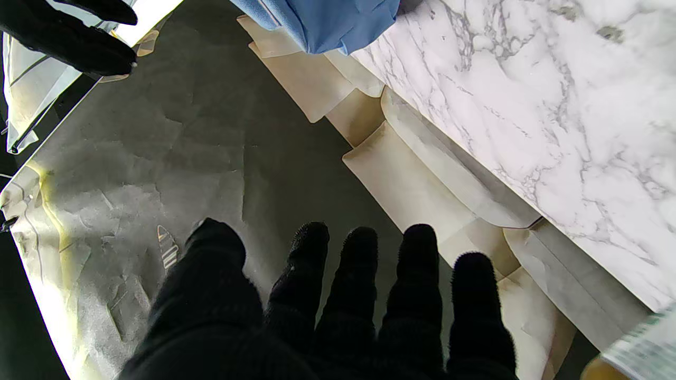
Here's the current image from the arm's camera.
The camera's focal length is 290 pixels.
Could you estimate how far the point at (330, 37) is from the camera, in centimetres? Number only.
23.6
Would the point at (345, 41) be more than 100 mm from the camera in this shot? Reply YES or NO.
YES
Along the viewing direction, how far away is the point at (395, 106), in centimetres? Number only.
69.3
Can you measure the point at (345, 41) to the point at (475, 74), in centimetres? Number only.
12.8
